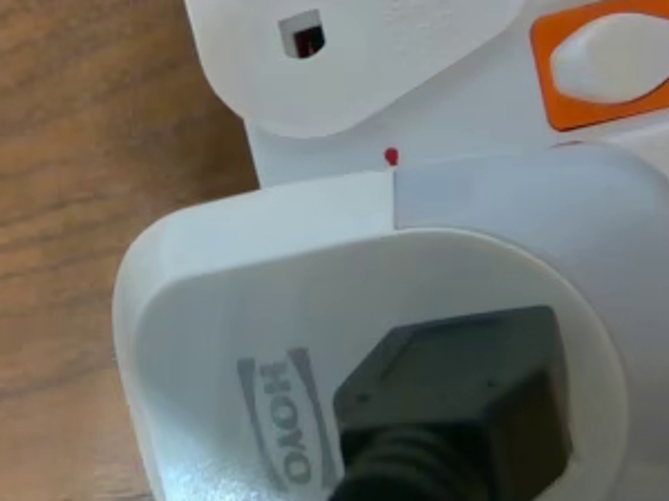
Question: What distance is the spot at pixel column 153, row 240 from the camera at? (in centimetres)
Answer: Roughly 8.6 centimetres

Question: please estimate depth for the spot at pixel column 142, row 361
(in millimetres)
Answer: Roughly 84 millimetres

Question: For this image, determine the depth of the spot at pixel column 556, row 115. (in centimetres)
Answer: Roughly 9.9 centimetres

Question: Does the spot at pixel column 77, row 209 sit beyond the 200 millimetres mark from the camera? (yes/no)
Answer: No

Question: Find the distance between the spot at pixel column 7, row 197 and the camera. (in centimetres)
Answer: Roughly 15.0 centimetres

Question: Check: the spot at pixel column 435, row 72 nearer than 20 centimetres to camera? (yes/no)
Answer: Yes

